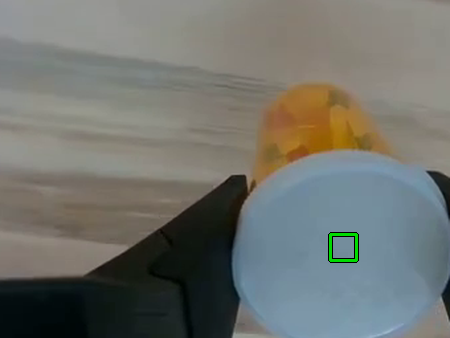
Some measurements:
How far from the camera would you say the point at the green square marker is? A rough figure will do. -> Roughly 8cm.
